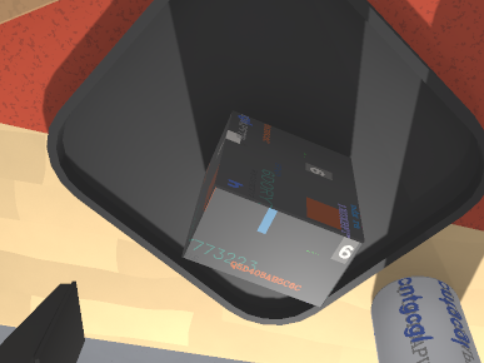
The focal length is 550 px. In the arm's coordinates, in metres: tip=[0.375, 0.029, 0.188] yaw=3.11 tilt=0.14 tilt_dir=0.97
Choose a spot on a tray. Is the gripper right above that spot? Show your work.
Tray: pixel (280, 71)
Where the gripper would land: (297, 62)
Gap right in the picture ≈ -0.008 m
Gap up in the picture ≈ -0.004 m
Picture right, in the arm's axes = (cos(yaw), sin(yaw)) = (cos(3.11), sin(3.11)) = (-1.000, 0.032)
Picture up, in the arm's axes = (-sin(yaw), cos(yaw)) = (-0.032, -1.000)
Move = gap right × picture right + gap up × picture up = -0.008 × (-1.000, 0.032) + (-0.004) × (-0.032, -1.000) = (0.008, 0.004) m
Target = tip + move = (0.375, 0.029) + (0.008, 0.004) = (0.383, 0.033) m
Distance to move = √(0.008² + 0.004²) = 0.009 m
Lined up (within 0.02 m)? 0.009 < 0.02, so yes
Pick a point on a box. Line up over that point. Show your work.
Box: pixel (277, 212)
Where the gripper would land: (297, 62)
Gap right in the picture ≈ -0.007 m
Gap up in the picture ≈ -0.037 m
Picture right, in the arm's axes = (cos(yaw), sin(yaw)) = (cos(3.11), sin(3.11)) = (-1.000, 0.032)
Picture up, in the arm's axes = (-sin(yaw), cos(yaw)) = (-0.032, -1.000)
Move = gap right × picture right + gap up × picture up = -0.007 × (-1.000, 0.032) + (-0.037) × (-0.032, -1.000) = (0.008, 0.037) m
Target = tip + move = (0.375, 0.029) + (0.008, 0.037) = (0.383, 0.066) m
Distance to move = √(0.008² + 0.037²) = 0.038 m
Lined up to begin with (within 0.02 m)? 0.038 ≥ 0.02, so no
